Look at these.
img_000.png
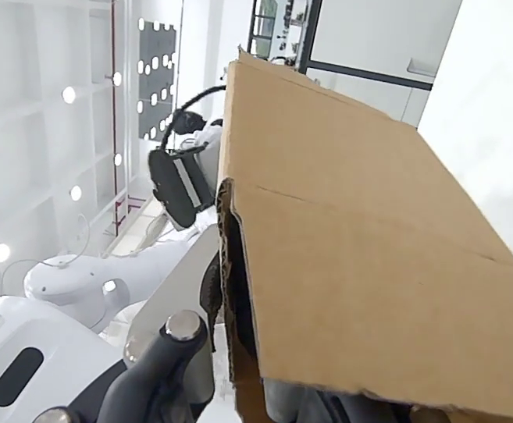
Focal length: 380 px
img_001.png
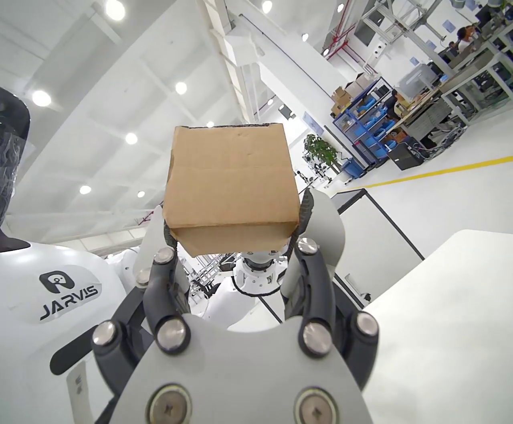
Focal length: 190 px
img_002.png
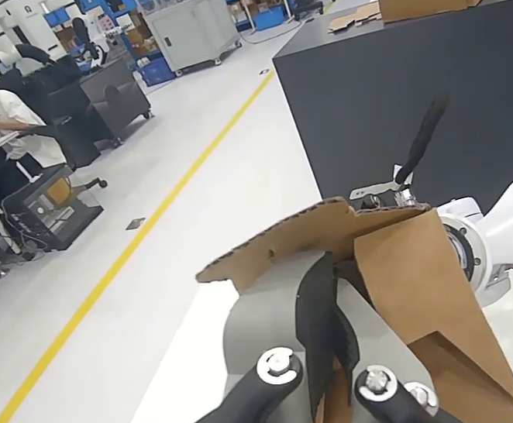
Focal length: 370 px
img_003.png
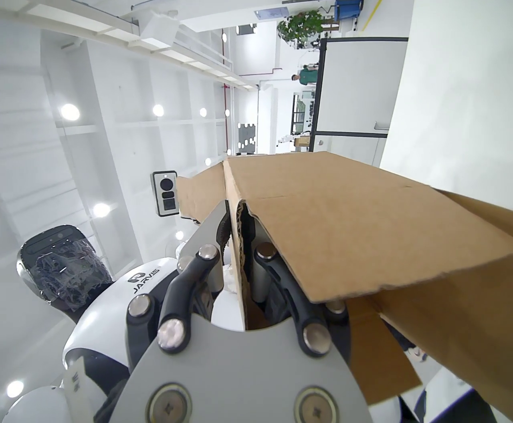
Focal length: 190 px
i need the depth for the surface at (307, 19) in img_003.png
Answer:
4.230 meters
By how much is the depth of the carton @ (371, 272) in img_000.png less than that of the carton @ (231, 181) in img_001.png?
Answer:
0.024 meters
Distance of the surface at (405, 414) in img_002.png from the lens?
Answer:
0.068 meters
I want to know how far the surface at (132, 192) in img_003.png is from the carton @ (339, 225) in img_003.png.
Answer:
4.550 meters
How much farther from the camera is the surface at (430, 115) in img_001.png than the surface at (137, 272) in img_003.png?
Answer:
2.727 meters
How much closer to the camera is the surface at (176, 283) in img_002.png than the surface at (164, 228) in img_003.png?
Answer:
2.657 meters
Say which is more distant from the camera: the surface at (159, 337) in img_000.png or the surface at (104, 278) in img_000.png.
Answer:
the surface at (104, 278) in img_000.png
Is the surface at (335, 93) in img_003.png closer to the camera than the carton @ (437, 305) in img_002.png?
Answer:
no
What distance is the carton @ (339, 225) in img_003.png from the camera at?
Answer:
0.087 meters
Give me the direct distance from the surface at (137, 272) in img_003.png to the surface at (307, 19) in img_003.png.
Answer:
6.128 meters
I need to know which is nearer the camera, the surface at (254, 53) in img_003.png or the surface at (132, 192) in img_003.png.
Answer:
the surface at (132, 192) in img_003.png
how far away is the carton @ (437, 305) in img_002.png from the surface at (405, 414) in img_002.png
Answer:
0.049 meters
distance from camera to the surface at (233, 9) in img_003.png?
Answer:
3.819 meters
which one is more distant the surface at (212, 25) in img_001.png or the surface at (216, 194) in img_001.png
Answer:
the surface at (212, 25) in img_001.png
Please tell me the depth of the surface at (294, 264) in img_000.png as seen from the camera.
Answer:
0.089 meters
